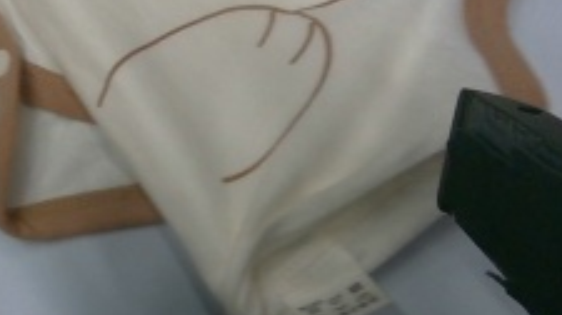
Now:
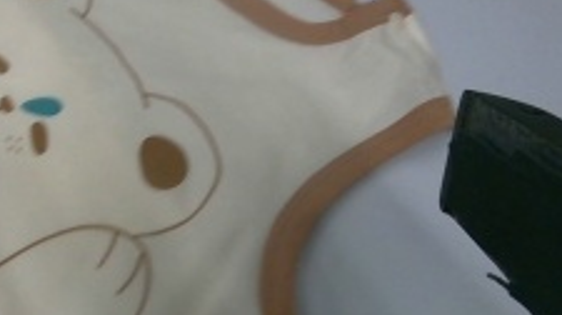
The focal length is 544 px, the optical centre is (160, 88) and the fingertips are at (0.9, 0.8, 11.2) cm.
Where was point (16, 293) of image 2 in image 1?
[168, 76]
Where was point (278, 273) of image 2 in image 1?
[487, 21]
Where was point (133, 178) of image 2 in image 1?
out of view
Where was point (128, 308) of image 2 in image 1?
[310, 72]
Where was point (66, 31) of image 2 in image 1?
out of view
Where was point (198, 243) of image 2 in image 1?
[379, 6]
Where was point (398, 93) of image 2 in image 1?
out of view
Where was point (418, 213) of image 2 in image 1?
out of view
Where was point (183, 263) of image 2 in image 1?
[363, 30]
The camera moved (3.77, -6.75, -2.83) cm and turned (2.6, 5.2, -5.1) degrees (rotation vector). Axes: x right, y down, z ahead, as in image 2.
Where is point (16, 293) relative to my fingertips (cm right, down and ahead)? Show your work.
In image 1: (168, 76)
Lens distortion: small
Corrected for the turn = (168, 76) rotated by (-2.6, -5.2, 5.1) degrees = (119, 99)
Disparity in y = 99 - 293 = -194 px
Pixels from centre = 99 - 88 = 11 px
Depth = (focal length × move down - pixels from centre × move ahead) / disparity = (544 × (-6.75) - 11 × (-2.83)) / (-194) = (-3672 - (-31.13)) / (-194) = -3640.87 / (-194) = 18.8 cm
Right of the camera = (x - centre x) × depth / focal length = (16 - 160) × 18.8 / 544 = -5.0 cm
Down from the camera = (y - centre y) × depth / focal length = (293 - 88) × 18.8 / 544 = 7.1 cm
From the fingertips = (right, down, depth) - fingertips = (-5.0, 7.1, 18.8) - (0.9, 0.8, 11.2) = (-5.9, 6.3, 7.6) cm
Would closing now pinch that exact spot? no
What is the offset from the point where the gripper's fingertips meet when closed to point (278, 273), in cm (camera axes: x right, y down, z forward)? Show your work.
In image 1: (487, 21)
Lens distortion: small
Corrected for the turn = (487, 21) rotated by (-2.6, -5.2, 5.1) degrees = (425, 74)
Disparity in y = 74 - 273 = -199 px
Pixels from centre = 74 - 88 = -14 px
Depth = (focal length × move down - pixels from centre × move ahead) / disparity = (544 × (-6.75) - (-14) × (-2.83)) / (-199) = (-3672 - 39.62) / (-199) = -3711.62 / (-199) = 18.7 cm
Right of the camera = (x - centre x) × depth / focal length = (278 - 160) × 18.7 / 544 = 4.1 cm
Down from the camera = (y - centre y) × depth / focal length = (273 - 88) × 18.7 / 544 = 6.4 cm
From the fingertips = (right, down, depth) - fingertips = (4.1, 6.4, 18.7) - (0.9, 0.8, 11.2) = (3.2, 5.6, 7.5) cm
Would closing now pinch that exact spot? no
